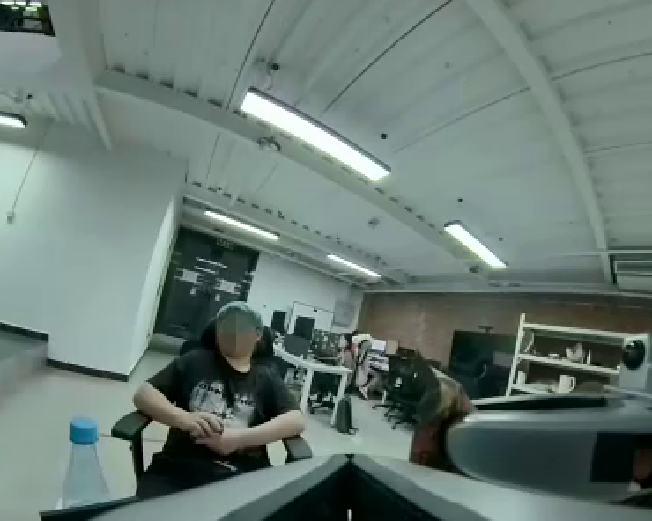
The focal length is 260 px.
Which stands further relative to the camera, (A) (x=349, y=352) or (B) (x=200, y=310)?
(B) (x=200, y=310)

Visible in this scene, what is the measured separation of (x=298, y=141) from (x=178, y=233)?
3.76 metres

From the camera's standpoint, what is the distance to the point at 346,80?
73.48 inches

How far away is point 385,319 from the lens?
17.892 feet

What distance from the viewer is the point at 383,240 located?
4.46m

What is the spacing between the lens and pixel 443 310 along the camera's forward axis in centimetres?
459.8

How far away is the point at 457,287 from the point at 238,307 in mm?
4405

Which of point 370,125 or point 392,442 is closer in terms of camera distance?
point 370,125

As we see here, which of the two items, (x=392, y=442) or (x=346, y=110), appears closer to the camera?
(x=346, y=110)

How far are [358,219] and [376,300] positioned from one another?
2.45 m

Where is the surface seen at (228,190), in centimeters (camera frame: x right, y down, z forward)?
(-149.6, -110.5, 412.4)

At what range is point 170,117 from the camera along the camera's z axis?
2581 mm

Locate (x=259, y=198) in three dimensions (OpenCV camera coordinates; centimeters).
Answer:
(-100.5, -97.3, 415.3)

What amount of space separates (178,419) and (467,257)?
13.816 feet

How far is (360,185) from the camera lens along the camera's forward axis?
118.49 inches

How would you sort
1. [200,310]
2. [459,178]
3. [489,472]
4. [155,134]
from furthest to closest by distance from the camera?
[200,310]
[155,134]
[459,178]
[489,472]

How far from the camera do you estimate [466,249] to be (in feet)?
12.79

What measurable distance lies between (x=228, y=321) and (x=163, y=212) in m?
2.78

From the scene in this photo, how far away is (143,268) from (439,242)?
3.87 m

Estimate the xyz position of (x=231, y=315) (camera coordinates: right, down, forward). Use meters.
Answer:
(-0.402, 0.223, 1.089)

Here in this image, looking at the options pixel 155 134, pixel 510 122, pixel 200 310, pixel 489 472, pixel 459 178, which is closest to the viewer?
pixel 489 472

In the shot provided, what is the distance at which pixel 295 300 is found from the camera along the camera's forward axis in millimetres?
5239

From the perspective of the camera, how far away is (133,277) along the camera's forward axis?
287.8 centimetres
